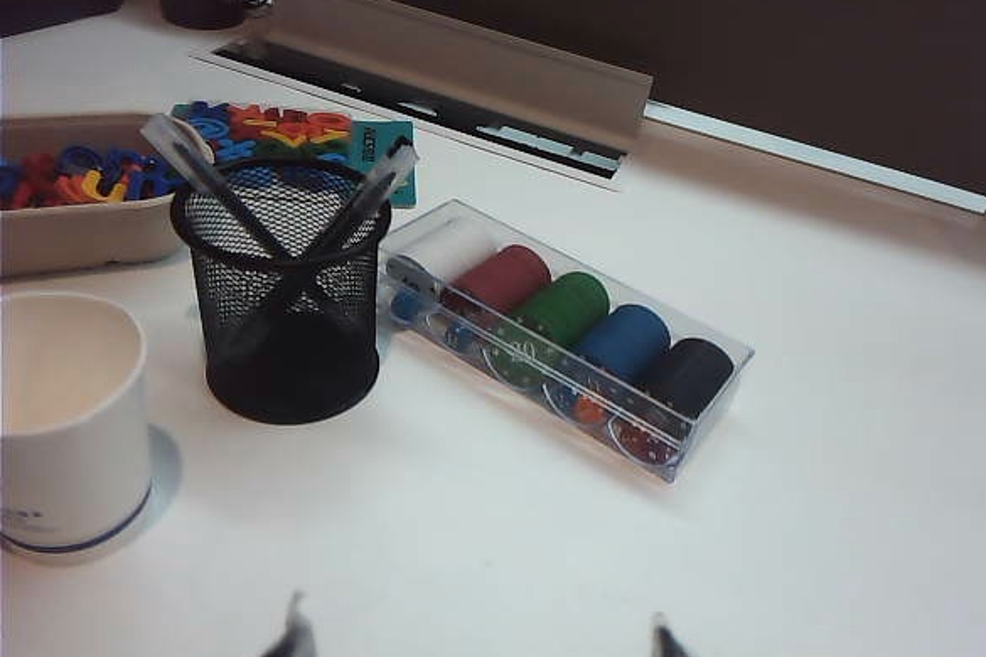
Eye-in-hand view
**By how much, and which way, is the pen container at (287, 317) off to the side of the gripper, in mm? A rough figure will do. Positive means right.**
-108

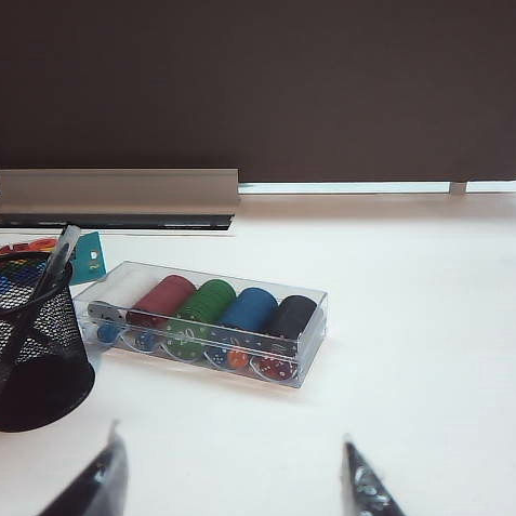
**By how much, and which way, is the pen container at (28, 375) off to the side of the gripper, in mm? A rough figure will do. Use signs: + is right.**
-162

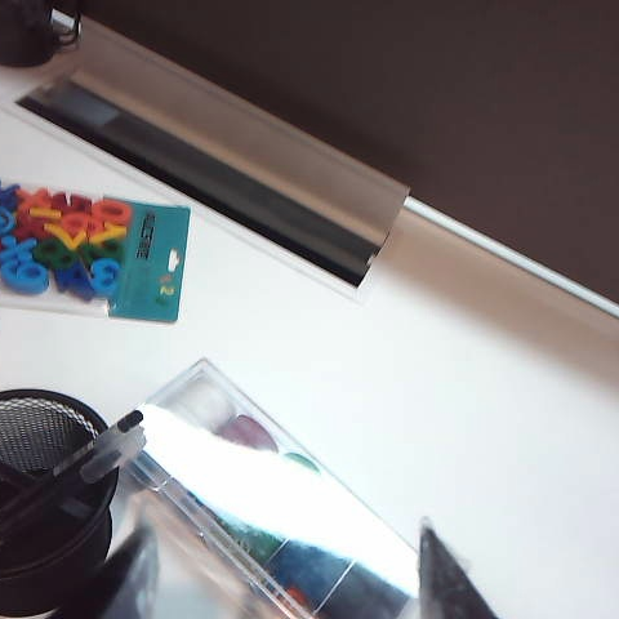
**By how much, and which way, is the pen container at (29, 428) off to the side of the gripper, in mm? A rough figure will do. Use signs: + is right.**
-158

